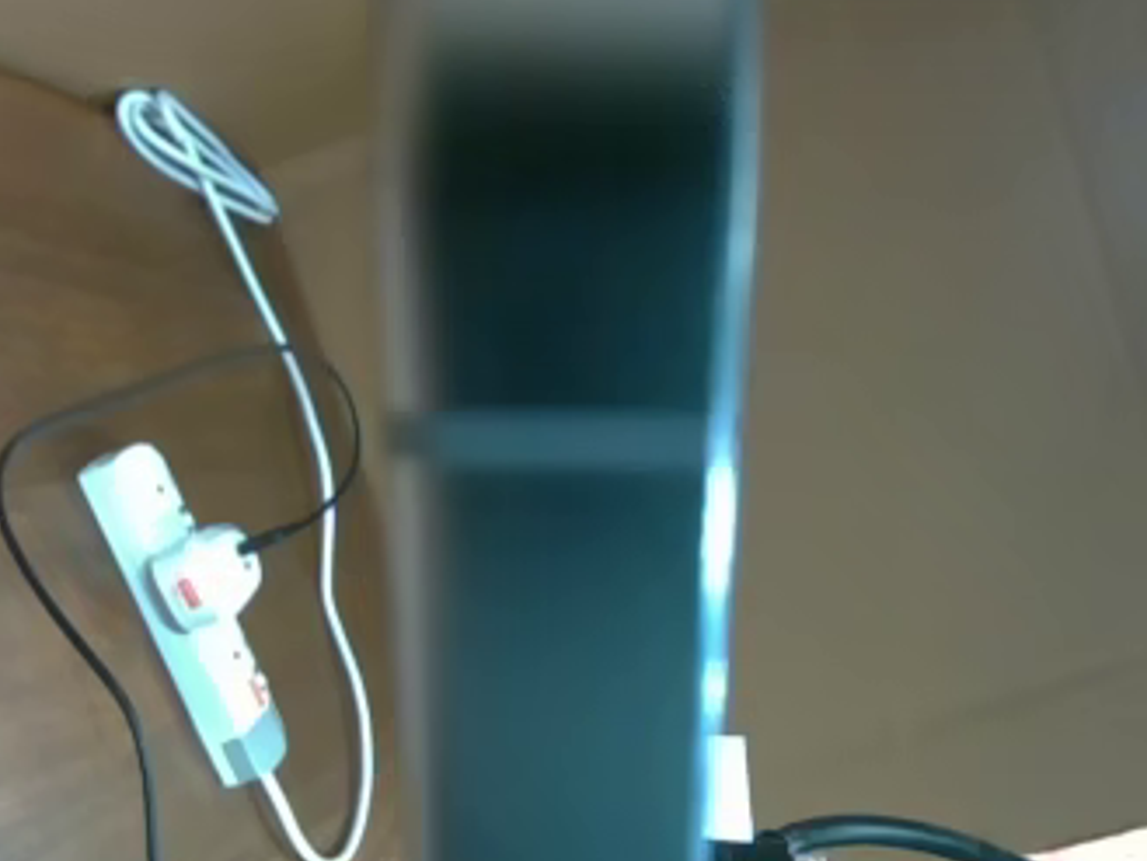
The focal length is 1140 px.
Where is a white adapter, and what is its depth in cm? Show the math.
Pixel: (190, 573)
Edges: (132, 444), (279, 760)
Size in the image = √((279 - 132)² + (760 - 444)²) = 349 px
True size ≈ 20.6 cm
Depth = focal length × true size / size in the image = 1140 × 20.6 / 349 = 67.3 cm
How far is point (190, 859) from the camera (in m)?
0.614
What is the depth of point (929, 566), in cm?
96.3
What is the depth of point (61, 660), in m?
0.559
